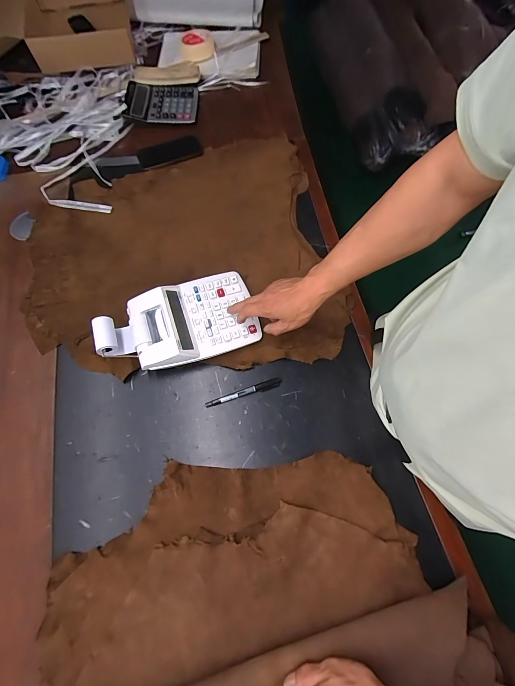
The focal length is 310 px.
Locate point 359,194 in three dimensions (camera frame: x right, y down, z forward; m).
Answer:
(0.555, -0.805, 1.688)

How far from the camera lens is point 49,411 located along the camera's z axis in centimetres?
57.4

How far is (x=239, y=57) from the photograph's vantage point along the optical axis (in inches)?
37.24

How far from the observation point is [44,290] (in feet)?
2.13

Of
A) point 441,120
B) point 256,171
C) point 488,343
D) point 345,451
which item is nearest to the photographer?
point 488,343

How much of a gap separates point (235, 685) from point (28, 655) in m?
0.29

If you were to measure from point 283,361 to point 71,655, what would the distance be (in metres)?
0.52

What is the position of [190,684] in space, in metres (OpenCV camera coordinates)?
(-0.085, 0.437, 0.398)

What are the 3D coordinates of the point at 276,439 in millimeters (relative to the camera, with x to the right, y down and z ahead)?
(32, 164, 528)

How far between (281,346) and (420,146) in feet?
5.48

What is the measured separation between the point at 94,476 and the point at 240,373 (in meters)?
0.30

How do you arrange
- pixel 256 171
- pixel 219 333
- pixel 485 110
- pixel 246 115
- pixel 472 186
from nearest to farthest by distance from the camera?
pixel 485 110, pixel 472 186, pixel 219 333, pixel 256 171, pixel 246 115

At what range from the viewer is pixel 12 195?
0.77 meters

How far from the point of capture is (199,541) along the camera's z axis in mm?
466

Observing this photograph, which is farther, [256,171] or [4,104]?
[4,104]

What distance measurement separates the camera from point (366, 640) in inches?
15.48

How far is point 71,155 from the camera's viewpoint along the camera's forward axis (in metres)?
0.82

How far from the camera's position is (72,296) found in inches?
25.54

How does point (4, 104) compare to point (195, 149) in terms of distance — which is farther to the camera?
point (4, 104)

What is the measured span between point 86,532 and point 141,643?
169 millimetres

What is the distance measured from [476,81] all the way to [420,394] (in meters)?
0.28

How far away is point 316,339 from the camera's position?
0.59m

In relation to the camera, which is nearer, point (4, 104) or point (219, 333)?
point (219, 333)
